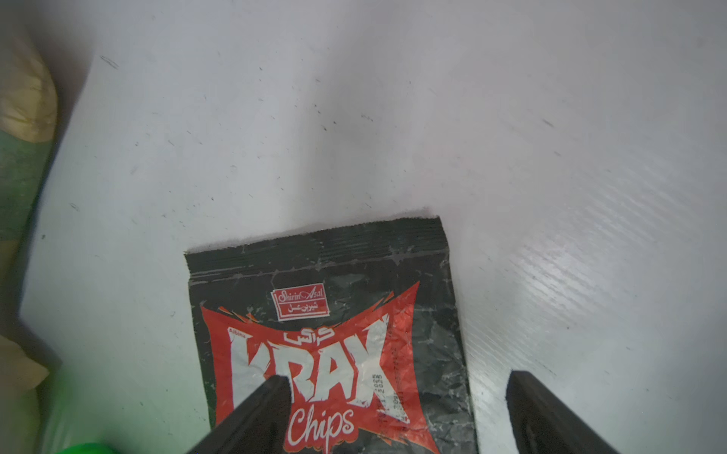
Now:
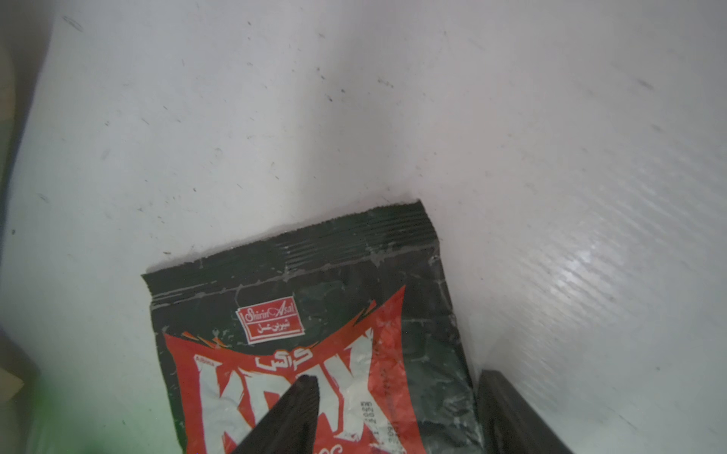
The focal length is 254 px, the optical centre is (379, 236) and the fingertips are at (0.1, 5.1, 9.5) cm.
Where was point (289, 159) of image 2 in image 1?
[292, 174]
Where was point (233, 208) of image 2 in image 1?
[246, 213]
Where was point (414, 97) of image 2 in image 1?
[388, 129]
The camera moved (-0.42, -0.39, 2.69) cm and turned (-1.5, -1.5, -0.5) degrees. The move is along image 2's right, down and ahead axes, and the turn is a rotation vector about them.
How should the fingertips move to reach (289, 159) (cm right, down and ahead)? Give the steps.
Same point in image 1: (292, 174)
Lens distortion: small
Without the rotation = (292, 174) rotated by (1.5, 1.5, 0.5) degrees = (299, 167)
Disparity in x = 299 − 289 = 10 px
Pixels from centre = 299 − 379 = -80 px
Depth = (focal length × move right − pixels from centre × move ahead) ÷ disparity = (254 × (-0.42) − (-80) × 2.69) ÷ 10 = (-106.68 − (-215.2)) ÷ 10 = 108.52 ÷ 10 = 10.9 cm
Right of the camera ≈ -3.8 cm
Down from the camera ≈ -3.1 cm
Offset = (right, down, depth) − fingertips = (-3.8, -3.1, 10.9) − (0.1, 5.1, 9.5) = (-3.9, -8.2, 1.4) cm
Between the fingers? no
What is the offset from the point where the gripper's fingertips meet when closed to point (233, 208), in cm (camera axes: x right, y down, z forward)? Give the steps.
Same point in image 1: (246, 213)
Lens distortion: small
Without the rotation = (246, 213) rotated by (1.5, 1.5, 0.5) degrees = (254, 206)
Disparity in x = 254 − 233 = 21 px
Pixels from centre = 254 − 379 = -125 px
Depth = (focal length × move right − pixels from centre × move ahead) ÷ disparity = (254 × (-0.42) − (-125) × 2.69) ÷ 21 = (-106.68 − (-336.25)) ÷ 21 = 229.57 ÷ 21 = 10.9 cm
Right of the camera = (x − centre x) × depth ÷ focal length = (233 − 379) × 10.9 ÷ 254 = -6.3 cm
Down from the camera = (y − centre y) × depth ÷ focal length = (208 − 236) × 10.9 ÷ 254 = -1.2 cm
Offset = (right, down, depth) − fingertips = (-6.3, -1.2, 10.9) − (0.1, 5.1, 9.5) = (-6.4, -6.3, 1.4) cm
Between the fingers? no
